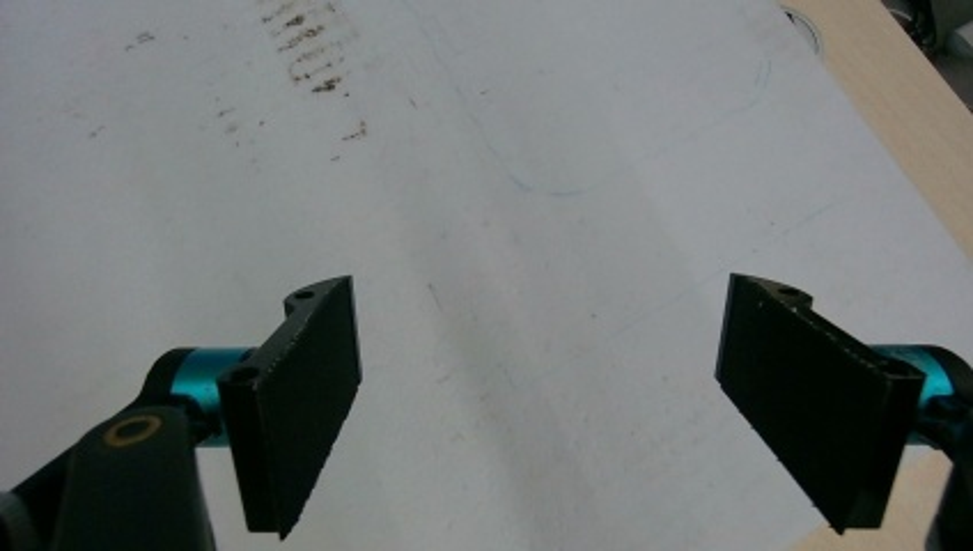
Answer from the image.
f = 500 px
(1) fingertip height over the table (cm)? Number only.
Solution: 13.2
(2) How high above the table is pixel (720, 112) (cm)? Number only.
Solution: 0.0
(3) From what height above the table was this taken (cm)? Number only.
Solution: 24.2
